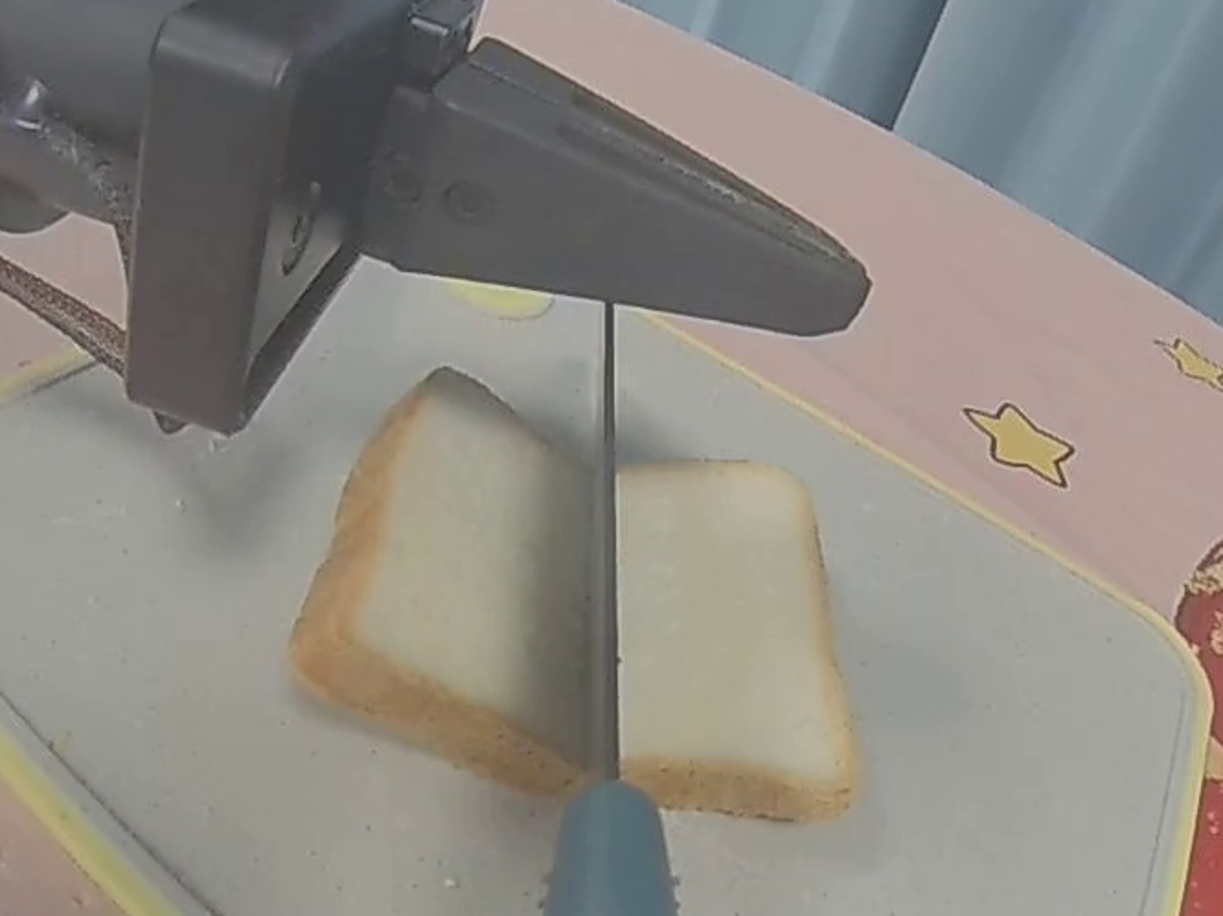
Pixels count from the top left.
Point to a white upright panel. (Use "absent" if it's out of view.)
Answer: absent
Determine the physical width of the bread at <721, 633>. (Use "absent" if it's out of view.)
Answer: About 3.8cm.
